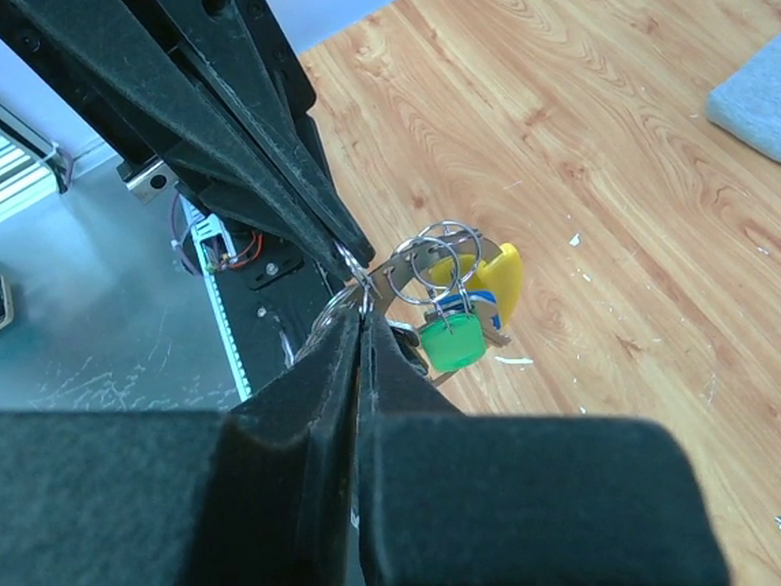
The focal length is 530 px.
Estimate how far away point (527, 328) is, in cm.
49.9
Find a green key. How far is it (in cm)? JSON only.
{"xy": [453, 343], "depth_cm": 17.7}
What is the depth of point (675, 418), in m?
0.43
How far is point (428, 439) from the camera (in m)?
0.03
